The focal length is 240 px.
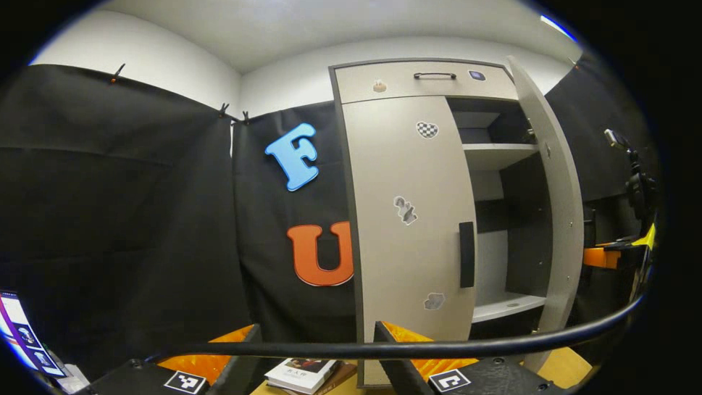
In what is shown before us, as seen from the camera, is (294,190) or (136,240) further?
(294,190)

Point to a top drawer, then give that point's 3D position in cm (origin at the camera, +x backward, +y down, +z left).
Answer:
[424, 81], at (-49.9, -33.6, -19.4)

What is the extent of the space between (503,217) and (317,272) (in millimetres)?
805

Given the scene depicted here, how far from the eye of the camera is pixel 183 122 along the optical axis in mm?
732

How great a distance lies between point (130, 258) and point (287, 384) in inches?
26.73

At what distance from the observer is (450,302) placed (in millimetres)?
421

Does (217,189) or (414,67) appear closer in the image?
(414,67)

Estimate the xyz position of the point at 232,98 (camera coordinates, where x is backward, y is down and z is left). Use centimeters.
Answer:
(-153.5, -94.7, 89.8)

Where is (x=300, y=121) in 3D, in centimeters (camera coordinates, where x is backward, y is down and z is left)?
(-111.1, -44.9, 24.5)

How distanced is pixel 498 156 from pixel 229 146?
1.093m

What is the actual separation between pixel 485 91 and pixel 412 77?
19.3 cm

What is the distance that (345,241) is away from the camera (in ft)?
3.244

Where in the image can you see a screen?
(16, 331)

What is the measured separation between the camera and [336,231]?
998 mm

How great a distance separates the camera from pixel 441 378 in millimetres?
54

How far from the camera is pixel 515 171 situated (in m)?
0.606

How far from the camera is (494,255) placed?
0.686 meters

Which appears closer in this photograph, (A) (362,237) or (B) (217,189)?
(A) (362,237)

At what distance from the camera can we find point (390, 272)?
44.9 centimetres

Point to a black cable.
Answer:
(402, 348)
